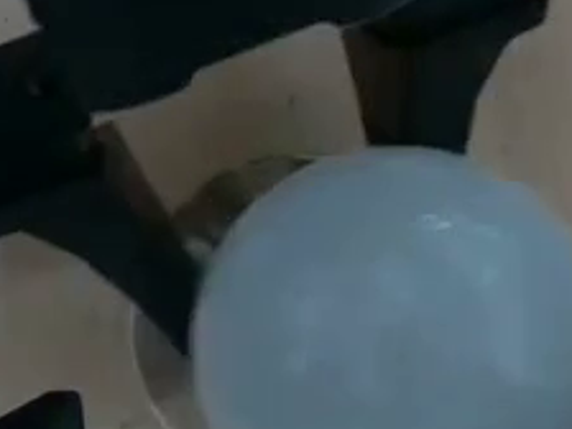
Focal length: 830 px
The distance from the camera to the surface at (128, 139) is 0.249 m.
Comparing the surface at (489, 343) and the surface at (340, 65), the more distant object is the surface at (340, 65).
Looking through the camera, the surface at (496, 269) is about 0.112 m away.
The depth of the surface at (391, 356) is 0.110 m.
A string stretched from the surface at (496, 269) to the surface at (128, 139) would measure 0.159 m.
